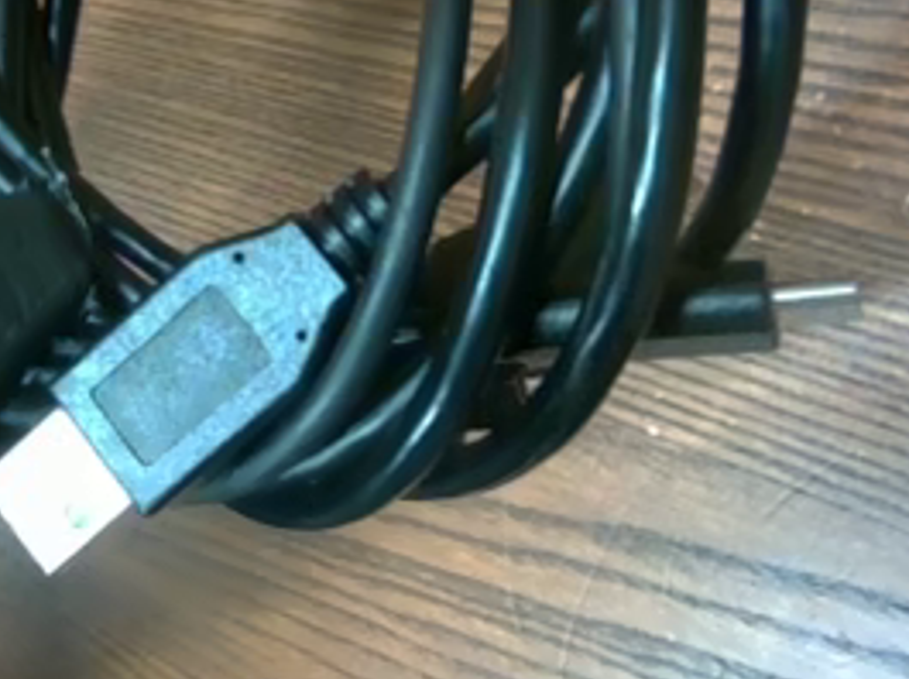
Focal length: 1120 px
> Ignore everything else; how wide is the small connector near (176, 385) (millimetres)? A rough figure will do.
I'd put it at 18 mm.
